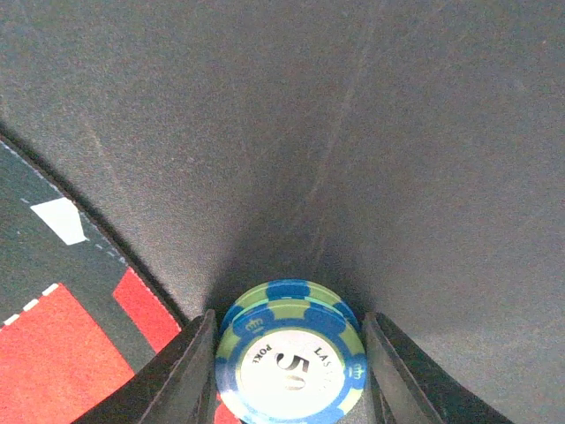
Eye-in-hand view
From where this photo was taken, how far away is point (547,124) (m)? Just the number. 0.082
Tell me: point (491,382) or point (399,346), which is nearer the camera? point (399,346)
Next, the distance between point (547,124) and point (397,229). Measure in m. Just the number. 0.043
What is the depth value of point (412,252) (m)? Just the number. 0.090
I want to know how far point (328,142) is from the camera. Measure in m. Just the number. 0.083
How far is point (397,229) from me, looking through this camera (m)? Just the number. 0.088
